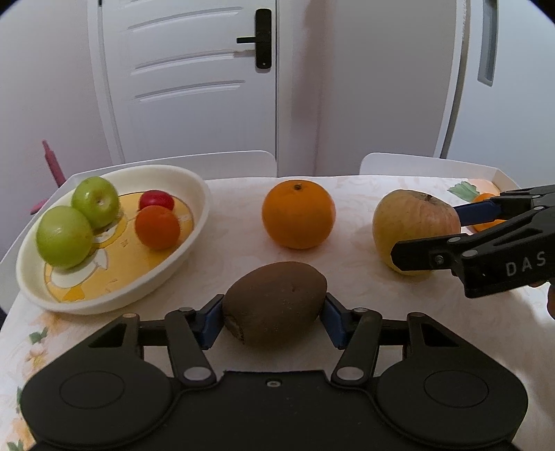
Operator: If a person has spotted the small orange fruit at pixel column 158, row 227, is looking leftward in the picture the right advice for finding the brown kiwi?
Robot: no
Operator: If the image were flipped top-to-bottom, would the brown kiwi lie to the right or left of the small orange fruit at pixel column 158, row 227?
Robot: right
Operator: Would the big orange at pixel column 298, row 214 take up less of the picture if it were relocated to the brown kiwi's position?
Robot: no
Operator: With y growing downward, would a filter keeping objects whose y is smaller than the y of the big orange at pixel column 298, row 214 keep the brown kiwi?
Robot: no
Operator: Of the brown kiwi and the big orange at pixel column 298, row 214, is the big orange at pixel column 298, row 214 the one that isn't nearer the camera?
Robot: yes
